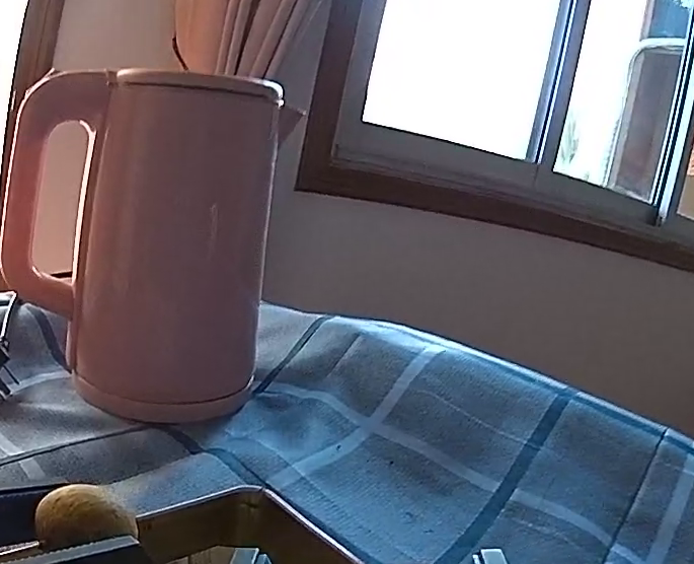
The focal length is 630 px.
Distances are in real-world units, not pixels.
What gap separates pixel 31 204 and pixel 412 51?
1072 mm

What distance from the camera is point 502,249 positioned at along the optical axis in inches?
55.13

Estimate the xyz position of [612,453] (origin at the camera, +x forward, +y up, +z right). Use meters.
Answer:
(0.366, -0.106, 0.173)

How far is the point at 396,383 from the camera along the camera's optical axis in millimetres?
434

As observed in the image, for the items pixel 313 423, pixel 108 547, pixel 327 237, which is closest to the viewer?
pixel 108 547

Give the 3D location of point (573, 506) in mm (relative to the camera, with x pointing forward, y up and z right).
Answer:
(331, -128, 134)

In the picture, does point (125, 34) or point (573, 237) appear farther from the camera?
point (573, 237)

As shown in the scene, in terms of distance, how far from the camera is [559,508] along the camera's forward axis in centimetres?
33.1

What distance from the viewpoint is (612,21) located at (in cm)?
147.8

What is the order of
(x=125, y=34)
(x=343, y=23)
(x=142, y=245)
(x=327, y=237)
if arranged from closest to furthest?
(x=142, y=245) < (x=125, y=34) < (x=343, y=23) < (x=327, y=237)

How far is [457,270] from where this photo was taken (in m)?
1.371

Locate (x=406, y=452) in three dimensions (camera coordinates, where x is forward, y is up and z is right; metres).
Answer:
(0.383, -0.108, 0.038)

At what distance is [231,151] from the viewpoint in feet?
1.257

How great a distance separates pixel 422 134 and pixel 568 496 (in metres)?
1.074

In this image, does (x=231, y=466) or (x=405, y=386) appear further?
(x=405, y=386)

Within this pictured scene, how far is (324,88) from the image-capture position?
114.6 centimetres

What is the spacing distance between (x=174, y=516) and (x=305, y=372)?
0.241 metres

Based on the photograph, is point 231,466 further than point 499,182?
No

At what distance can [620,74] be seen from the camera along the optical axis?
1542 mm

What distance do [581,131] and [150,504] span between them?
1522 mm

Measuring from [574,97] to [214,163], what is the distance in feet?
4.471

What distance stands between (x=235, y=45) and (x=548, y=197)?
874mm

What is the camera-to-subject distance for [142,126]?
0.366 metres
